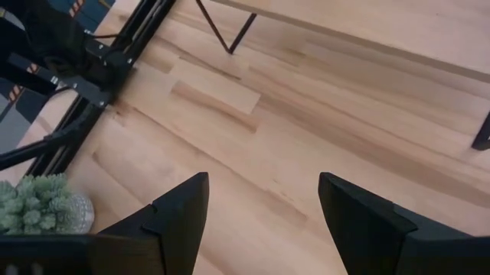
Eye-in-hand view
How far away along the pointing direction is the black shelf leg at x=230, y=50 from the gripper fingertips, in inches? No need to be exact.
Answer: 16 in from the fingertips.
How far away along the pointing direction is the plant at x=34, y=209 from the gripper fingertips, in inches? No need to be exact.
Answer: 8 in from the fingertips.
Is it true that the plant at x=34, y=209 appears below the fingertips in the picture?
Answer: Yep.
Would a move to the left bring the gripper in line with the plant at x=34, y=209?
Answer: Yep
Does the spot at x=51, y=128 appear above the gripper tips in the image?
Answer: Yep.
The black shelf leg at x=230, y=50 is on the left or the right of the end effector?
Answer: Easy: left.
